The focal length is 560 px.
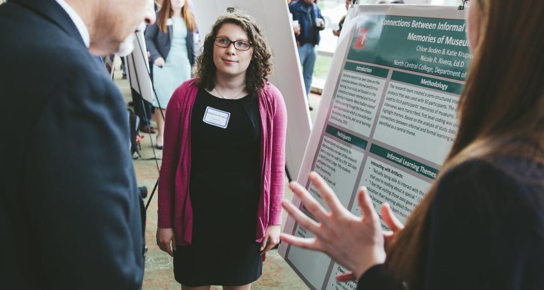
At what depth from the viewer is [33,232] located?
36.0 inches

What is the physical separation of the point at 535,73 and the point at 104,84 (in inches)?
24.8

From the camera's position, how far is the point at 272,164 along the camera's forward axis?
2.10 metres

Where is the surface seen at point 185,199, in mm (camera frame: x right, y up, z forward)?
(-319, -200, 2051)

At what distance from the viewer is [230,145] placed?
206cm

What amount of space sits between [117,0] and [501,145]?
0.67m

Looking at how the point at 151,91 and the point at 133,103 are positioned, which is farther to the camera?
the point at 133,103

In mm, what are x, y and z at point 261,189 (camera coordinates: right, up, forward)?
(-40, -165, 2074)

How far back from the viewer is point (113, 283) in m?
0.93

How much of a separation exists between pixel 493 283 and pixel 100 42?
77 centimetres

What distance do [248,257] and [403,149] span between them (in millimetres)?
815

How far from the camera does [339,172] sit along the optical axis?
1783 mm

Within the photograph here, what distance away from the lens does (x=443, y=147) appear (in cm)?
146

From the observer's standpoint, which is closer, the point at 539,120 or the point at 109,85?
the point at 539,120

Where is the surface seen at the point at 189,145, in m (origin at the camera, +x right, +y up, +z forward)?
(-0.30, 0.00, 2.05)

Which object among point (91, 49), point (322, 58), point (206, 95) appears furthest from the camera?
point (322, 58)

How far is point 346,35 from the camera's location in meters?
1.87

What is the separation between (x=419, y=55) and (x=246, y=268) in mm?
1025

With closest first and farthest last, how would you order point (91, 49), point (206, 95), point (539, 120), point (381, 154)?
point (539, 120) < point (91, 49) < point (381, 154) < point (206, 95)

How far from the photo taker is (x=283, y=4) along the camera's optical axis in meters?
2.34

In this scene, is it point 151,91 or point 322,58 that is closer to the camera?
point 151,91

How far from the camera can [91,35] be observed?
1.01 metres

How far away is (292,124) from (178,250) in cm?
77
